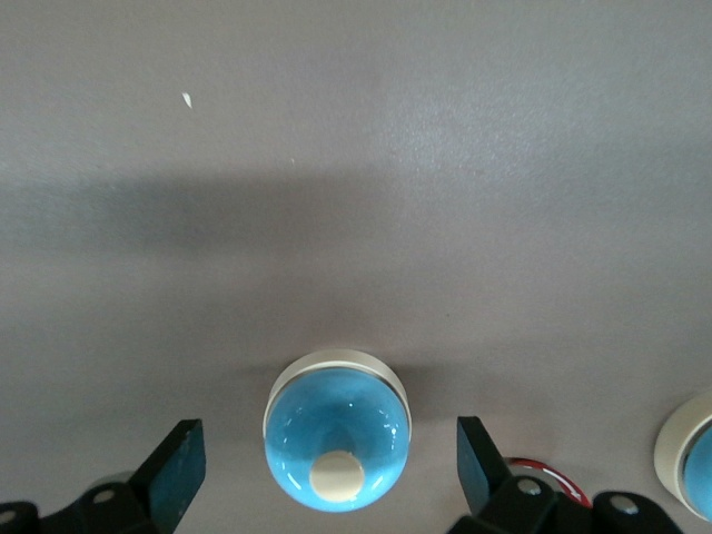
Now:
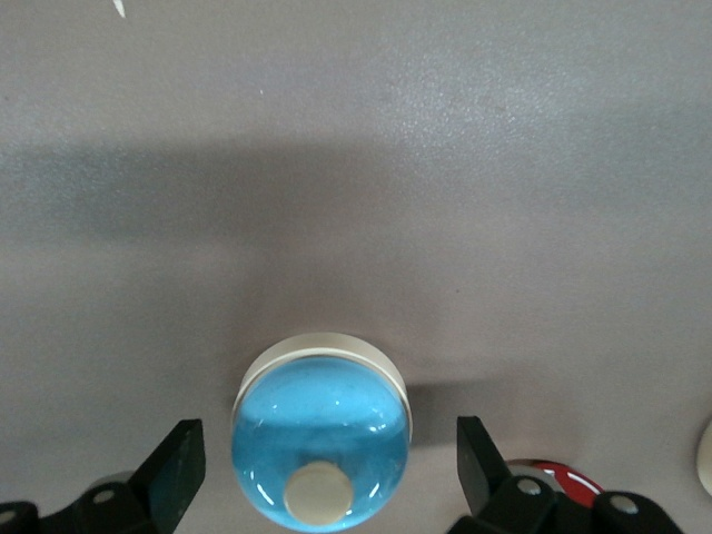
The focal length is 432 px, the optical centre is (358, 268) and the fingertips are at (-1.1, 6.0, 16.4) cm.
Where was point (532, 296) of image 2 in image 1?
[509, 319]
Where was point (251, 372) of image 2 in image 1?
[281, 380]
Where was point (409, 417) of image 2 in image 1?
[409, 419]
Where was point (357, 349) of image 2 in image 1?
[367, 363]
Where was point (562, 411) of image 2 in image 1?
[537, 415]
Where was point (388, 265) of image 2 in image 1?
[391, 294]
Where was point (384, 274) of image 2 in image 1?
[388, 301]
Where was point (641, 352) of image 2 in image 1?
[602, 365]
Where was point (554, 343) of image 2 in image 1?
[529, 358]
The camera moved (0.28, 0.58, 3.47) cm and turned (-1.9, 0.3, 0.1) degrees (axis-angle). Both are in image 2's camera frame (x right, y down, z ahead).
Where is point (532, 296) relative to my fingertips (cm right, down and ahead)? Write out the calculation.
In image 1: (509, 319)
Lens distortion: small
Without the rotation = (509, 319) rotated by (1.9, -0.3, -0.1) degrees = (506, 304)
Disparity in x = 506 - 532 = -26 px
Pixels from centre = 506 - 358 = 148 px
Depth = (focal length × move right - pixels from centre × move ahead) / disparity = (432 × 0.28 - 148 × 3.47) / (-26) = (120.96 - 513.56) / (-26) = -392.6 / (-26) = 15.1 cm
Right of the camera = (x - centre x) × depth / focal length = (532 - 358) × 15.1 / 432 = 6.1 cm
Down from the camera = (y - centre y) × depth / focal length = (296 - 268) × 15.1 / 432 = 1.0 cm
Offset = (right, down, depth) - fingertips = (6.1, 1.0, 15.1) - (-1.1, 6.0, 16.4) = (7.2, -5.0, -1.3) cm
Between the fingers? no
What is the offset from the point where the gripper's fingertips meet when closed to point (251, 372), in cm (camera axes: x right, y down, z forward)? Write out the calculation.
In image 1: (281, 380)
Lens distortion: small
Without the rotation = (281, 380) rotated by (1.9, -0.3, -0.1) degrees = (279, 365)
Disparity in x = 279 - 251 = 28 px
Pixels from centre = 279 - 358 = -79 px
Depth = (focal length × move right - pixels from centre × move ahead) / disparity = (432 × 0.28 - (-79) × 3.47) / 28 = (120.96 - (-274.13)) / 28 = 395.09 / 28 = 14.1 cm
Right of the camera = (x - centre x) × depth / focal length = (251 - 358) × 14.1 / 432 = -3.5 cm
Down from the camera = (y - centre y) × depth / focal length = (372 - 268) × 14.1 / 432 = 3.4 cm
Offset = (right, down, depth) - fingertips = (-3.5, 3.4, 14.1) - (-1.1, 6.0, 16.4) = (-2.4, -2.6, -2.3) cm
Between the fingers? no
